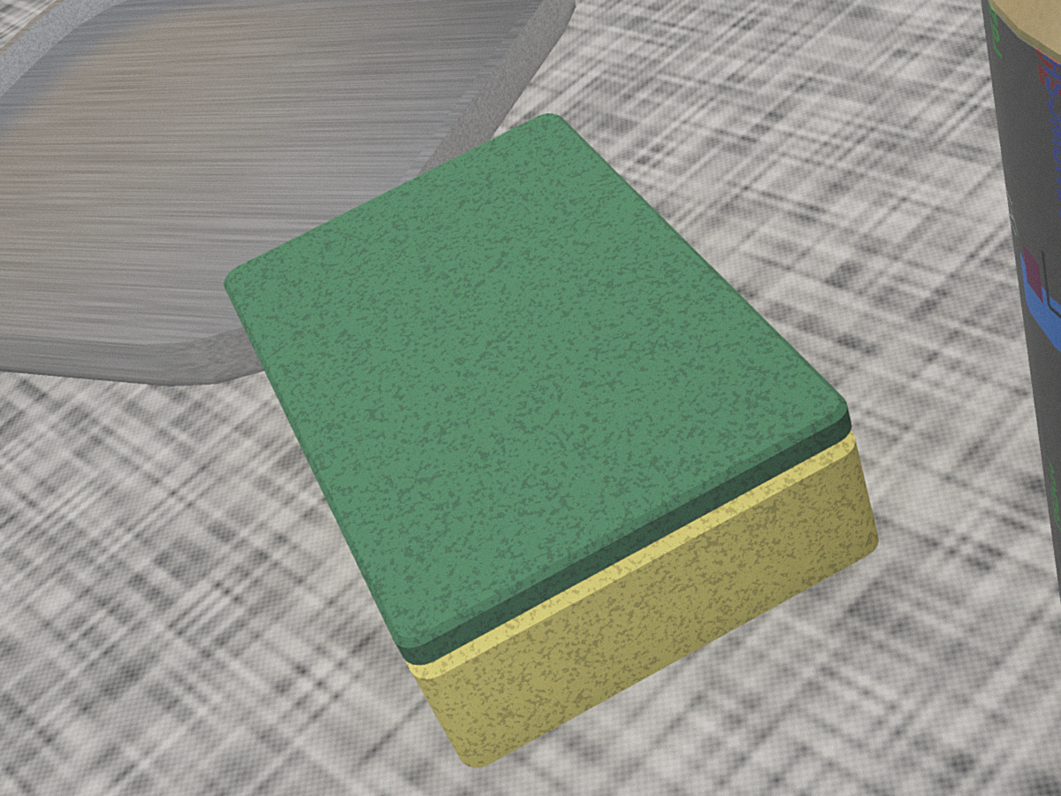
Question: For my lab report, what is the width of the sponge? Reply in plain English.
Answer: Best guess: 7.2 cm.

